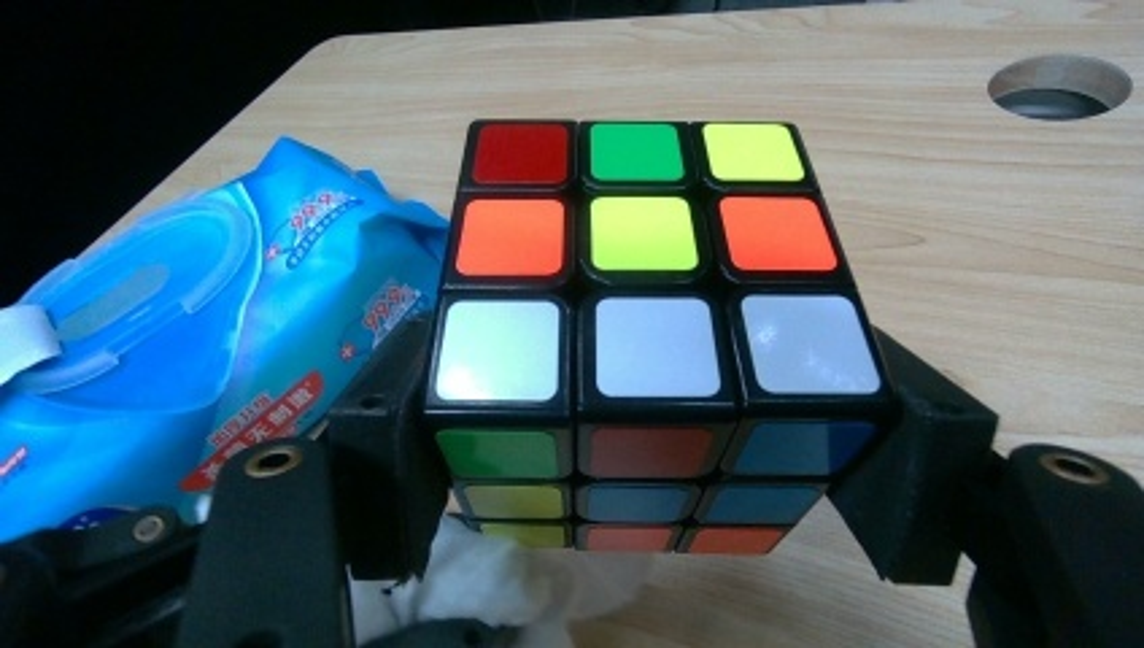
Horizontal move in the image needed to bring the colour cube at pixel 662,392 to the wipes pack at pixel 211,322: left.
Compared with the colour cube at pixel 662,392, the wipes pack is, in distance from the camera, farther.
